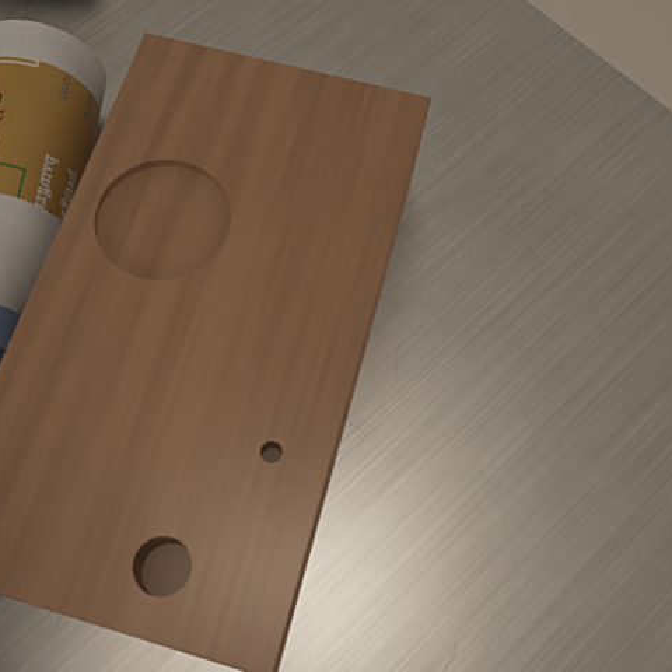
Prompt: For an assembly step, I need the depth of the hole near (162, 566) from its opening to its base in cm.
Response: 1.5 centimetres.

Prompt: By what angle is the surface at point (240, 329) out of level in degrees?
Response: 0 deg.

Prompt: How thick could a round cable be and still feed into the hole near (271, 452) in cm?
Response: 0.6 centimetres.

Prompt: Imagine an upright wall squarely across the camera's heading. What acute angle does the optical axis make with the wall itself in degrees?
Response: 22 deg.

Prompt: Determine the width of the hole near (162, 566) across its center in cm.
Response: 1.5 centimetres.

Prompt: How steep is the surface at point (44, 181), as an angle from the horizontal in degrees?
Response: 47 deg.

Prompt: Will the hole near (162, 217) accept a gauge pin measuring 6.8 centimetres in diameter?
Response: No.

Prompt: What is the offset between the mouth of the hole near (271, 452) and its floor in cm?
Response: 0.8 centimetres.

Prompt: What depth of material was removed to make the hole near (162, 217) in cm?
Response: 0.3 centimetres.

